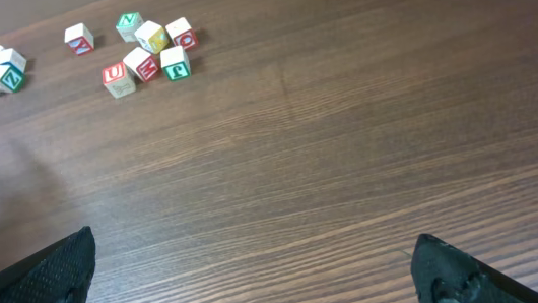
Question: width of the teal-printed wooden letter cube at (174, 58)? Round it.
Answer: approximately 3 centimeters

